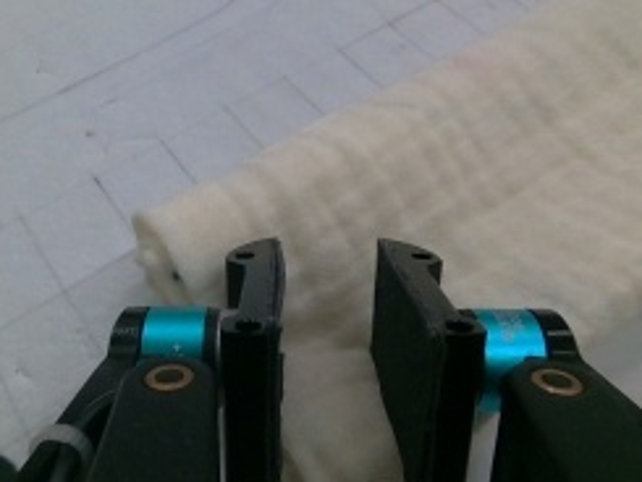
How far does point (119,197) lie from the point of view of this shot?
The depth is 13cm.
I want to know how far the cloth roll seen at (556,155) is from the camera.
14cm from the camera.
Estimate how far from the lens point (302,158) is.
Roughly 11cm from the viewpoint.
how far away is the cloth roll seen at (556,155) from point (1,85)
I'd say 15cm.
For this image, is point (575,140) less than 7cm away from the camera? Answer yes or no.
No.
